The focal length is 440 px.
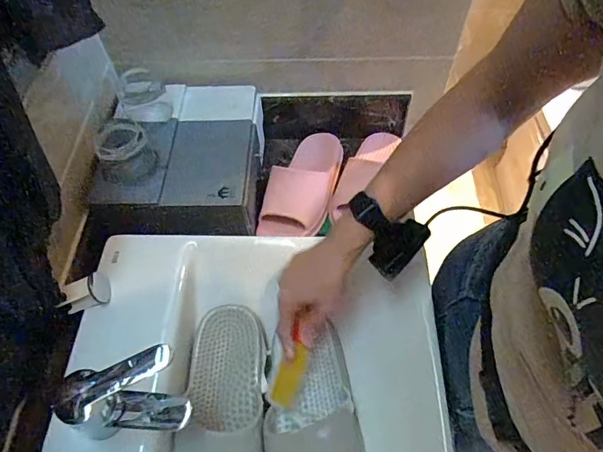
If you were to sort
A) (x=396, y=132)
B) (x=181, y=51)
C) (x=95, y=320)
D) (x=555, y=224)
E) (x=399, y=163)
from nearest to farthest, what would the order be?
(x=555, y=224), (x=399, y=163), (x=95, y=320), (x=181, y=51), (x=396, y=132)

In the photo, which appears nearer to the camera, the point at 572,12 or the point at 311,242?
the point at 572,12

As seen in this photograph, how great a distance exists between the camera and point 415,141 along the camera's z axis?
0.430m

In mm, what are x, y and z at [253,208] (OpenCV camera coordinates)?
(-71, -26, 641)

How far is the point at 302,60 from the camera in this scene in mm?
706

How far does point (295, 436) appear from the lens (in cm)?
44.3

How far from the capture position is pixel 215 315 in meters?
0.558

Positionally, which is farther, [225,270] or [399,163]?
[225,270]

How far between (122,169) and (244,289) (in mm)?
247

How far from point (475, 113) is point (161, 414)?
0.413 meters

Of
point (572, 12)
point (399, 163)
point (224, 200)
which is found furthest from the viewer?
point (224, 200)

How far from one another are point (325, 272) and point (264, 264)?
13.9 centimetres

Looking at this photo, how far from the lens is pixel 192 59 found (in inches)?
27.57

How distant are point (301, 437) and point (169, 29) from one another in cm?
59.2

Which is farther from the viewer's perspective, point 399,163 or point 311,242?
point 311,242

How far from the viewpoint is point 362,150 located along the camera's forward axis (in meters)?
0.776

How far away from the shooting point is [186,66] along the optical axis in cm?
71.0

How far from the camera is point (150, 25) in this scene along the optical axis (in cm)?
66.8

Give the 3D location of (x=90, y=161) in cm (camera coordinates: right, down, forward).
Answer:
(-28.8, -8.8, 59.5)

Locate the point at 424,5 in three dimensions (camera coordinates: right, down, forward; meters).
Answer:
(0.178, -0.320, 0.629)

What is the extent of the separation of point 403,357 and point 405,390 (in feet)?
0.129

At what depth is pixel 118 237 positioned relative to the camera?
0.586 meters

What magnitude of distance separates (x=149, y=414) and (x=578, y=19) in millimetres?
476
